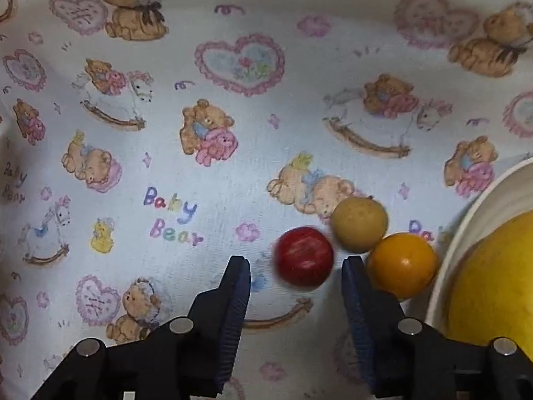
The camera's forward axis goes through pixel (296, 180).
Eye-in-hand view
Q1. Estimate the offset from the camera to the red apple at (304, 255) in millimetres, expressed along x right, y down, z forward.
A1. (3, 27, 115)

